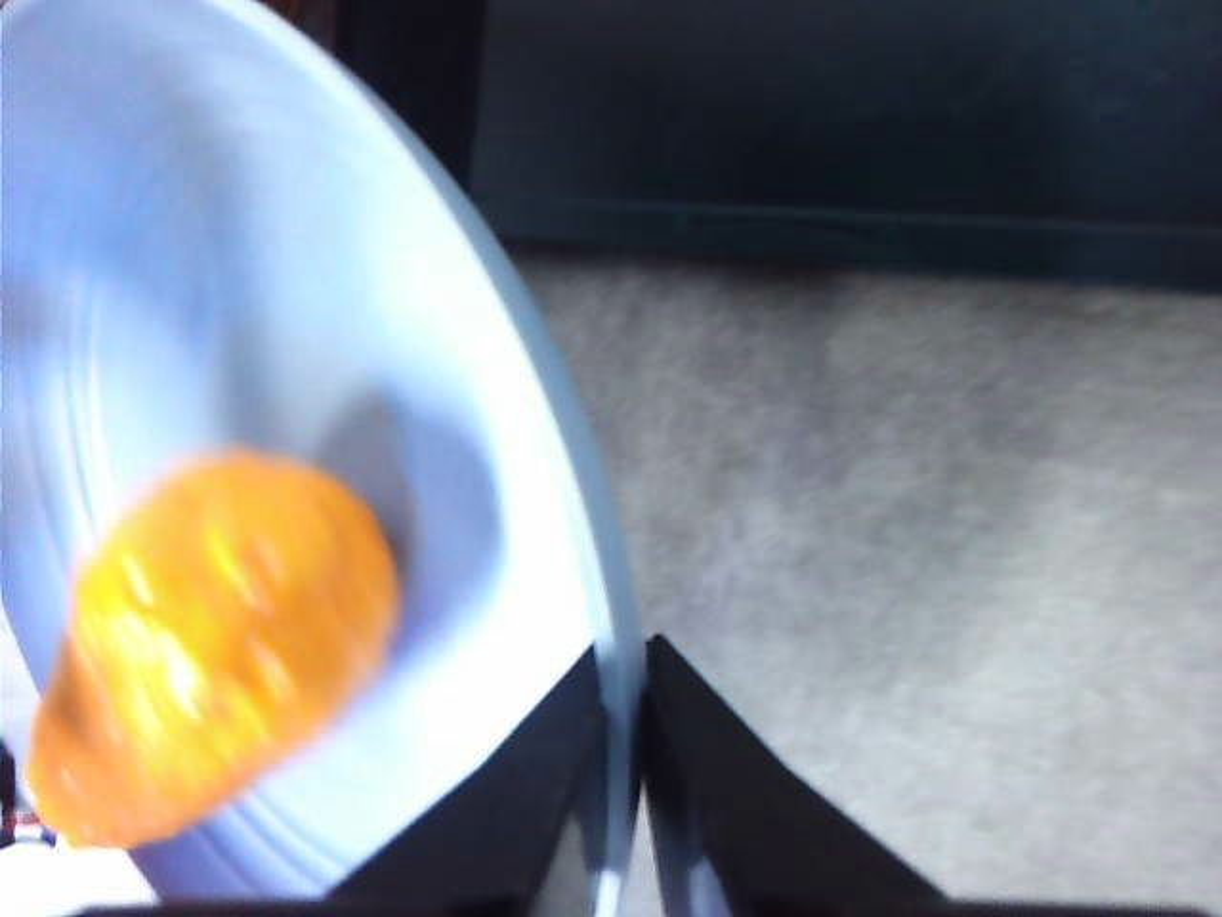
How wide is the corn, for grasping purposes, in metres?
It's about 0.049 metres across.
